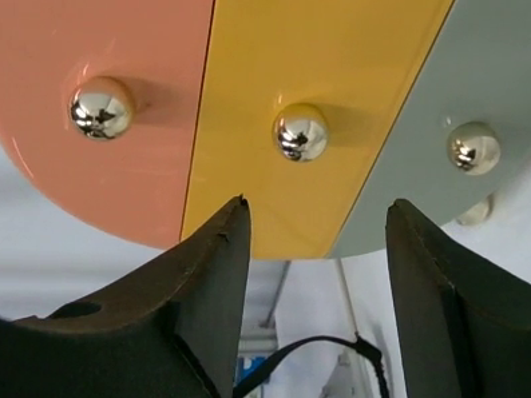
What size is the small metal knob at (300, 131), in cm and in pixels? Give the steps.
Physical size ≈ 2.1 cm
Opposite edges: (300, 104), (300, 160)
Size in the image = 160 - 104 = 56 px
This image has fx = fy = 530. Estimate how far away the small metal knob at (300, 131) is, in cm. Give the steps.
Depth = focal length · physical size / size in the image = 530 · 2.1 / 56 = 19.9 cm
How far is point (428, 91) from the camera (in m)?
0.210
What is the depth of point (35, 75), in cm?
18.3
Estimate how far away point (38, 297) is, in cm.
79.9
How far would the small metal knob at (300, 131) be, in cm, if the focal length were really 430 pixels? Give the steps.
Depth = focal length · physical size / size in the image = 430 · 2.1 / 56 = 16.1 cm
